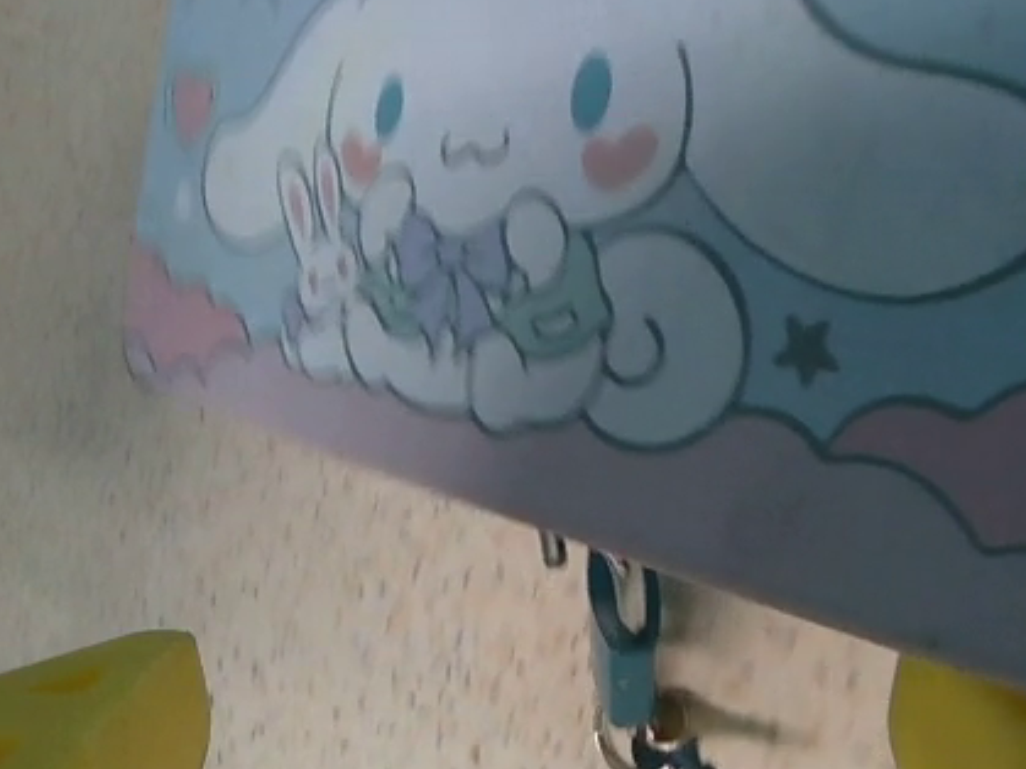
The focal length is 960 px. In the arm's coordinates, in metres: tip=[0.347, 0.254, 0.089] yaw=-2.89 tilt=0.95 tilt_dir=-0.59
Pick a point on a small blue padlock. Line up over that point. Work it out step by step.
Small blue padlock: pixel (630, 691)
Going straight down, the gripper lands at: (556, 677)
Gap right in the image ≈ -0.041 m (as if seen from straight overhead; perspective puts the point's pixel right of the landing spot)
Gap up in the image ≈ -0.014 m
Image right, in the arm's axes = (cos(yaw), sin(yaw)) = (cos(-2.89), sin(-2.89)) = (-0.969, -0.249)
Image up, in the arm's axes = (-sin(yaw), cos(yaw)) = (0.249, -0.969)
Move = gap right × image right + gap up × image up = -0.041 × (-0.969, -0.249) + (-0.014) × (0.249, -0.969) = (0.036, 0.024) m
Goal = tip + move = (0.347, 0.254) + (0.036, 0.024) = (0.383, 0.278) m
Distance to move = √(0.036² + 0.024²) = 0.043 m
Lined up before the move (within 0.02 m)? 0.043 ≥ 0.02, so no
